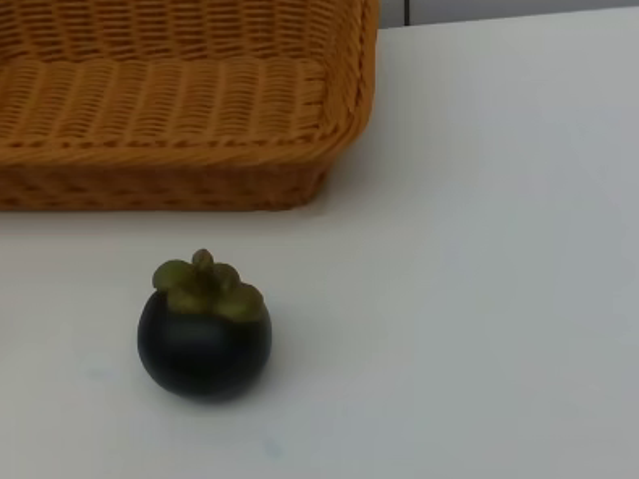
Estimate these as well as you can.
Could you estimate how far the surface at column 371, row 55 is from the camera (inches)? approx. 21.9 inches
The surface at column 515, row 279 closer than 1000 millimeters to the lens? yes
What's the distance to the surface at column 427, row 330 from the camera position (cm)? approx. 48.1 centimeters
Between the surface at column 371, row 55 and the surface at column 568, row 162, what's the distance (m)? approx. 0.128 meters
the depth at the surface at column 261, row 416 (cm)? approx. 45.1 centimeters
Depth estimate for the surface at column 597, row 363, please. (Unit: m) approx. 0.457 meters
